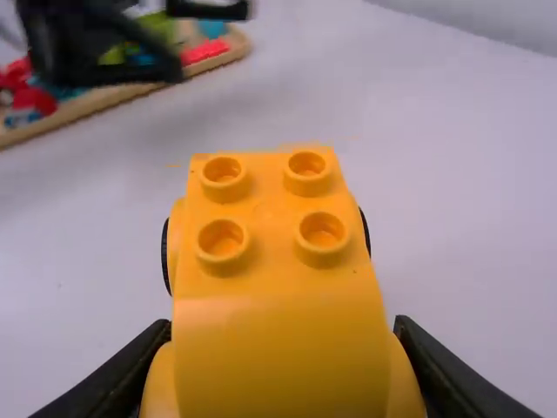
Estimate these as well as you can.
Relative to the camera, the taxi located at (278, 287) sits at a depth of 6.3 cm.
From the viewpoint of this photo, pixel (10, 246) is 25.2 cm away.
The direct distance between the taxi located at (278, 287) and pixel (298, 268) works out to 0.6 cm.
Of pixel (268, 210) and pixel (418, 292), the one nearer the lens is pixel (268, 210).
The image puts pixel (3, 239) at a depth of 25.9 cm.
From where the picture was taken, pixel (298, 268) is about 6.5 cm away.
